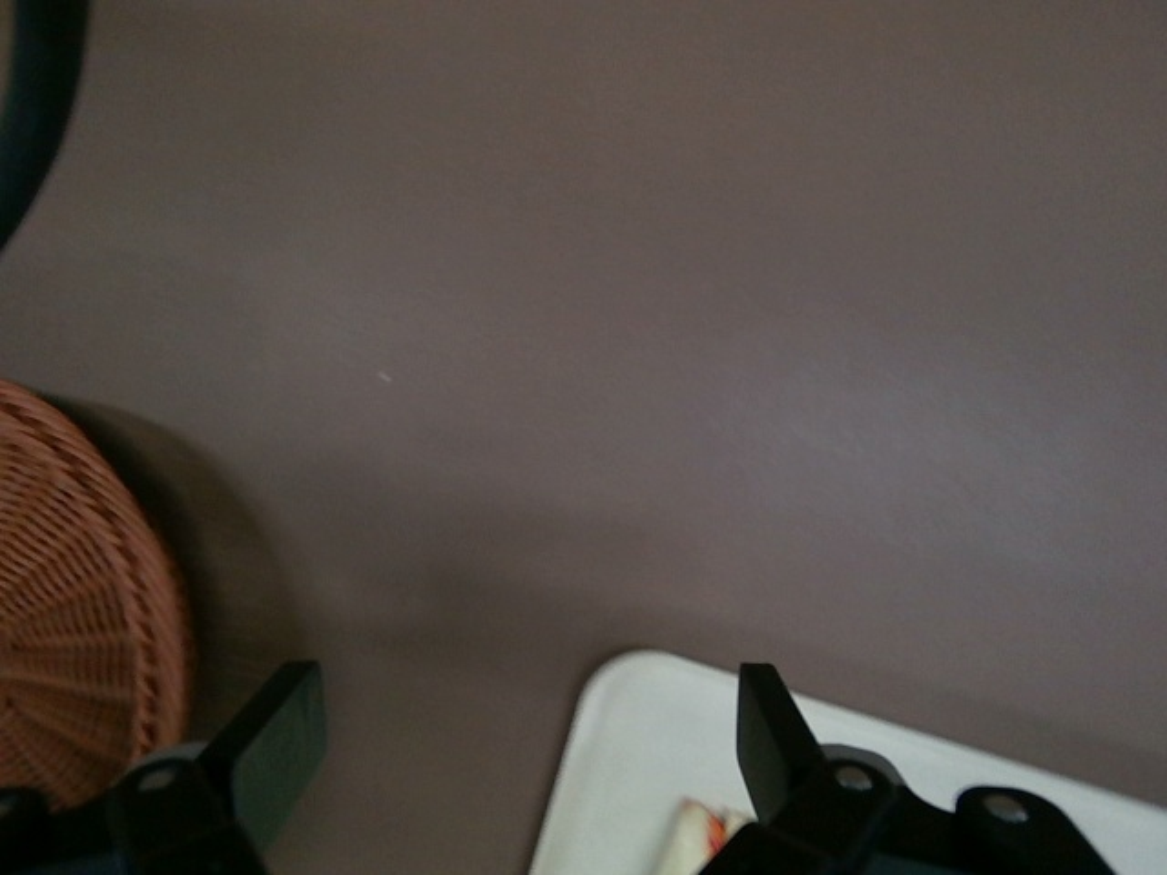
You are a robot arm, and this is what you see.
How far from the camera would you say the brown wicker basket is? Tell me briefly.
Around 0.341 m.
